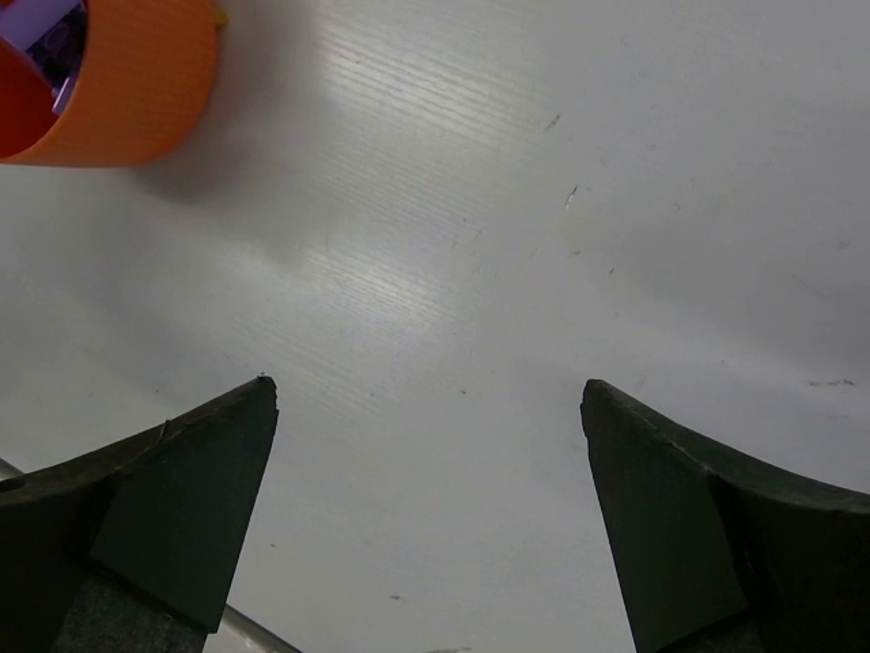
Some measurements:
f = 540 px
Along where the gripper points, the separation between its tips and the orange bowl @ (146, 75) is 17.1 cm.
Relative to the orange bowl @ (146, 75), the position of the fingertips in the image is lower.
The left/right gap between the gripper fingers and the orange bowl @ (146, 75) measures 14.0 cm left.
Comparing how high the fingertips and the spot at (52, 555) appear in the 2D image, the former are higher.
